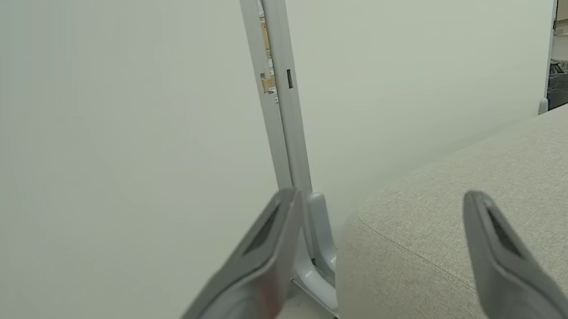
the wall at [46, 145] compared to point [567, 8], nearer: wall at [46, 145]
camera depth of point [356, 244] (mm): 560
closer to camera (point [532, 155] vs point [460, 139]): point [532, 155]
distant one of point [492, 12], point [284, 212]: point [492, 12]
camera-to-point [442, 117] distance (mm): 1010
